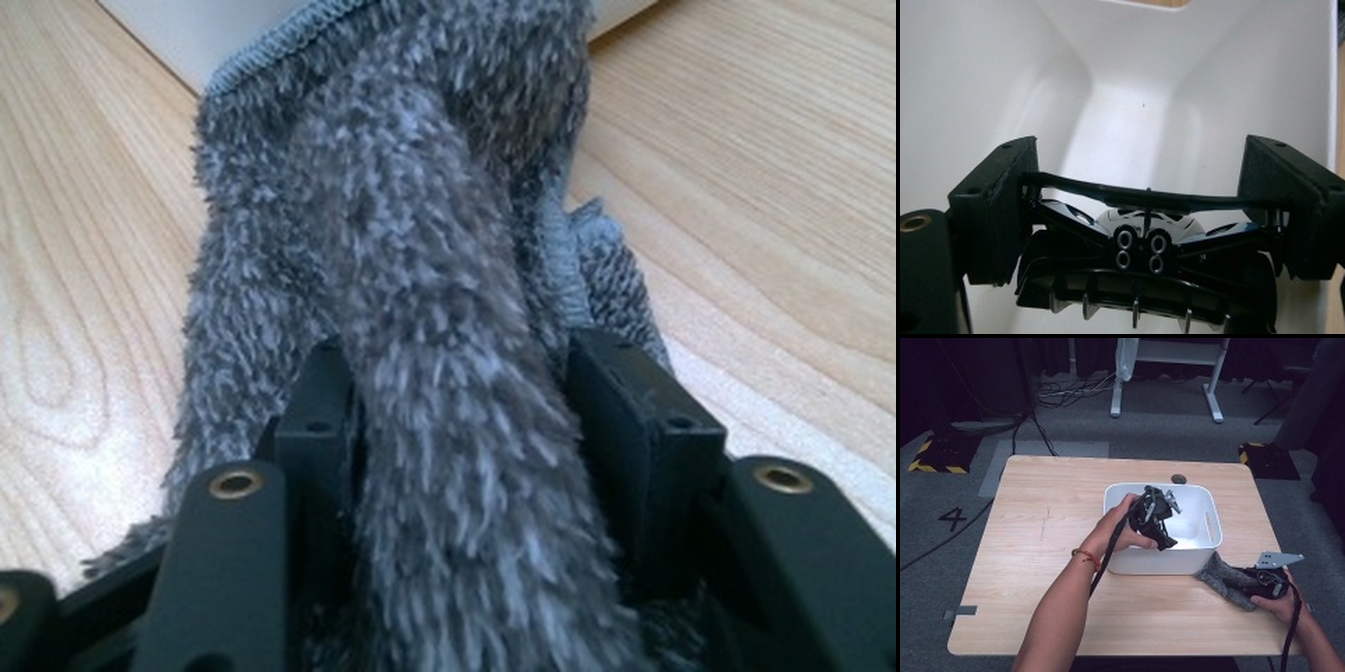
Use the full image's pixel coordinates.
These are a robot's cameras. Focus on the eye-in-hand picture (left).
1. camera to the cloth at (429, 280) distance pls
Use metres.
0.075 m from the camera.
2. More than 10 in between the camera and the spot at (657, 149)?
No
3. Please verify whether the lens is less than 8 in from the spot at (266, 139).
Yes
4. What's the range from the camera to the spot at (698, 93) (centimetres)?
The spot at (698, 93) sits about 16.6 cm away.
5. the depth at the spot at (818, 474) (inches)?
That's 2.7 in.
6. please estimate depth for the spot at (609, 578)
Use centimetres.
5.9 cm.
